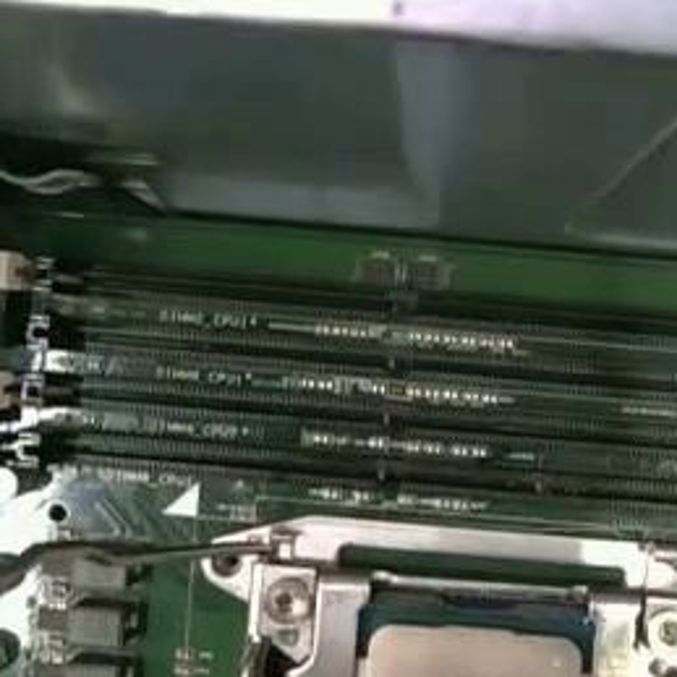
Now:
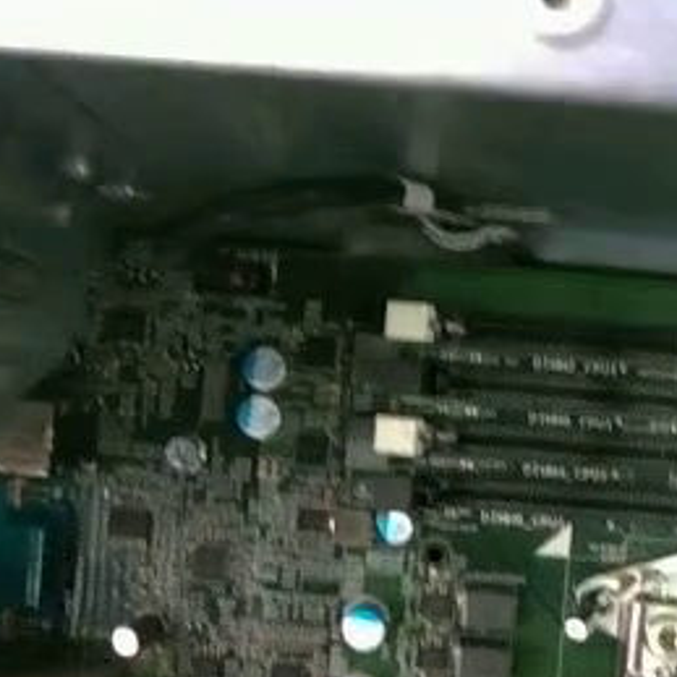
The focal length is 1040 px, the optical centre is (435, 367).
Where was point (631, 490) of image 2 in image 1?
[261, 447]
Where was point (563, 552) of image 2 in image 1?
[190, 512]
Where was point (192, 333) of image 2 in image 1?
out of view
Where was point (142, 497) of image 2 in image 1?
out of view
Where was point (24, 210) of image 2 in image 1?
out of view
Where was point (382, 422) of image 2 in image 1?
out of view
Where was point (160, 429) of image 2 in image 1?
out of view
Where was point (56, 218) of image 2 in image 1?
out of view
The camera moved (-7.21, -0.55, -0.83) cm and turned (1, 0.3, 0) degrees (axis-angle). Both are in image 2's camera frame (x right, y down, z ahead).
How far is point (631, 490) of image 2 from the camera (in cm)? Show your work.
In image 1: (261, 447)
Lens distortion: small
With the camera's turn undone = (261, 447) rotated by (-1, -0.3, 0) degrees = (255, 465)
Shift in x = 255 - 631 = -376 px
Pixels from centre = 255 - 435 = -180 px
Depth = (focal length × move right - pixels from centre × move ahead) / shift = (1040 × (-7.21) - (-180) × (-0.83)) / (-376) = (-7498.4 - 149.4) / (-376) = -7647.8 / (-376) = 20.3 cm
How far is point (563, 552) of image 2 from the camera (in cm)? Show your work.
In image 1: (190, 512)
Lens distortion: small
With the camera's turn undone = (190, 512) rotated by (-1, -0.3, 0) degrees = (184, 531)
Shift in x = 184 - 563 = -379 px
Pixels from centre = 184 - 435 = -251 px
Depth = (focal length × move right - pixels from centre × move ahead) / shift = (1040 × (-7.21) - (-251) × (-0.83)) / (-379) = (-7498.4 - 208.33) / (-379) = -7706.73 / (-379) = 20.3 cm
